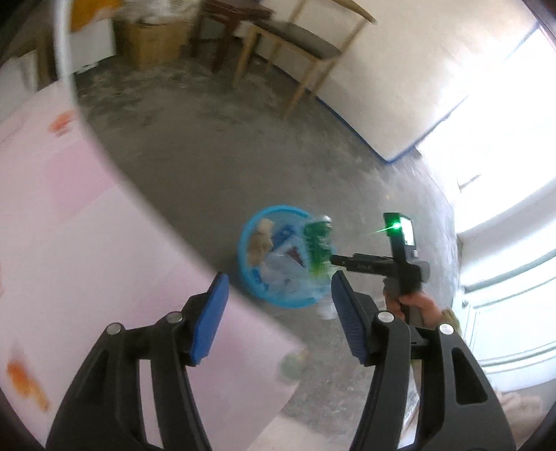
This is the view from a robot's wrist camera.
Operator: Do you have the basket in sight?
Robot: yes
Operator: Locate a wooden chair with one point.
Robot: 298,43
Operator: how far away is the point at 182,334 from the point at 216,131
[inches] Round it. Spell it out.
Robot: thirty-six inches
